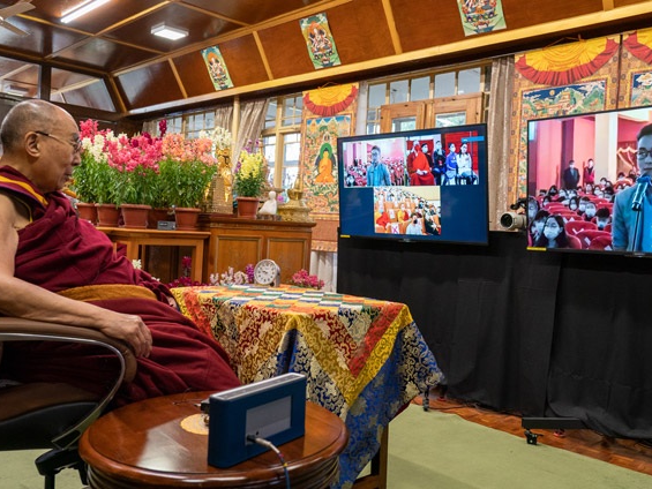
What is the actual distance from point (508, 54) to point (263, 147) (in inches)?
128

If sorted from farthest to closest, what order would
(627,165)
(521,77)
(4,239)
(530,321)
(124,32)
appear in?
(124,32), (521,77), (530,321), (627,165), (4,239)

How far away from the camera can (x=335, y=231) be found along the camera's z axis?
552 cm

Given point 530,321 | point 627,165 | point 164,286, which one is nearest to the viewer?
point 164,286

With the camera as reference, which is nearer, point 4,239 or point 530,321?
point 4,239

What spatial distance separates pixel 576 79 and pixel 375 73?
193 centimetres

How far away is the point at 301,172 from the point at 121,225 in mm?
3065

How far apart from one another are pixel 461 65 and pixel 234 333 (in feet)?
12.0

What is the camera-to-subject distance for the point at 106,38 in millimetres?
6791

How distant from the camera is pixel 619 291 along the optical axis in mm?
2854

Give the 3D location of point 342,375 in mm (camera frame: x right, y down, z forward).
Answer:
(50, 397, 1681)

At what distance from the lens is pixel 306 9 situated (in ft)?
17.5

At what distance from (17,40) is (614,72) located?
701 centimetres

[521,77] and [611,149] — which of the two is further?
[521,77]

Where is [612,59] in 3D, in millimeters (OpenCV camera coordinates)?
(1932, -1250, 3670)

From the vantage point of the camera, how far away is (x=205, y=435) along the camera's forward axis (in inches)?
42.2

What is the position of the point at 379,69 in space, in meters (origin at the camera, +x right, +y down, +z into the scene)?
(0.49, -1.61, 5.10)

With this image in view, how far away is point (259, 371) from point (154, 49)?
6.40 meters

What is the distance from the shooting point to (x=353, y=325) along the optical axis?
172 centimetres

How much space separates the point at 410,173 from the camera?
11.8 ft

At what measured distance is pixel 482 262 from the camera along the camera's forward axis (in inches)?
133

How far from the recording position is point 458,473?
7.49ft
